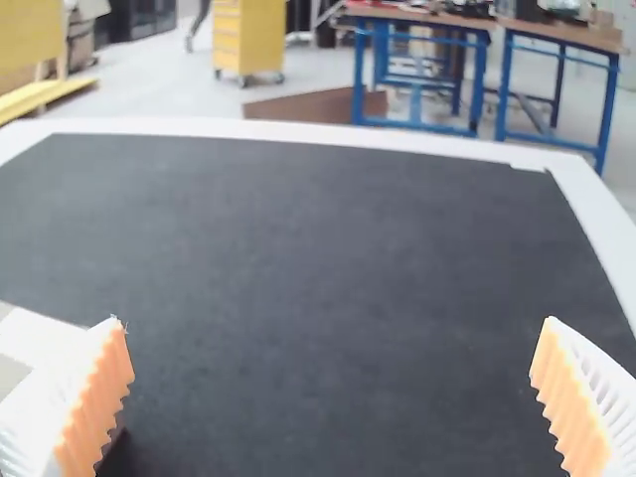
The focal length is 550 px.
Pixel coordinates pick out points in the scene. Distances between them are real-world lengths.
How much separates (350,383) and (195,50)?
24.859ft

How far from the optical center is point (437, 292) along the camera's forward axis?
0.549 meters

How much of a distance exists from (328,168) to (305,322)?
1.359 feet

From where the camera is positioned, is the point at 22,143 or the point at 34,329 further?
the point at 22,143

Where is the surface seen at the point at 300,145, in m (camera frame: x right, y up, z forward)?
(-0.044, 0.187, 0.964)

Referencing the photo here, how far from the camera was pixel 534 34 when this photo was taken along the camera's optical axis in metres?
2.813

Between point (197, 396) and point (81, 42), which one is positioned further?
point (81, 42)

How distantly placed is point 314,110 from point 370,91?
0.404m

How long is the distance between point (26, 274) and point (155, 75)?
5862 mm

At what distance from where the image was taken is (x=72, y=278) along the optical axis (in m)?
0.539

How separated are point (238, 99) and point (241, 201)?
13.676ft

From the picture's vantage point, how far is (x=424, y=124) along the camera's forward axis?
3.385m

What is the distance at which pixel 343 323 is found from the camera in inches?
19.55

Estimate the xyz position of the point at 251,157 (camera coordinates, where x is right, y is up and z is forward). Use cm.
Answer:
(-12.2, 15.4, 89.5)

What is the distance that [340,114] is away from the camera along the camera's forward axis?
3.447 m

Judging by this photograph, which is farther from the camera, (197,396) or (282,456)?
(197,396)

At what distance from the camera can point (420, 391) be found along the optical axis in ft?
1.371

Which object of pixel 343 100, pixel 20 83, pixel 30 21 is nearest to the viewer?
pixel 343 100

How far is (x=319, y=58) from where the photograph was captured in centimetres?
675.3

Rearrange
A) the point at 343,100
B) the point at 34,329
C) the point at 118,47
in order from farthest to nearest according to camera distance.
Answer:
the point at 118,47
the point at 343,100
the point at 34,329

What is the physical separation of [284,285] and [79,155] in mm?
590

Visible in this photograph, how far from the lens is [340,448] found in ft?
1.186

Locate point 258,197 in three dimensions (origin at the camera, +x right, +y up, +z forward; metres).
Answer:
(-0.091, 0.073, 0.748)
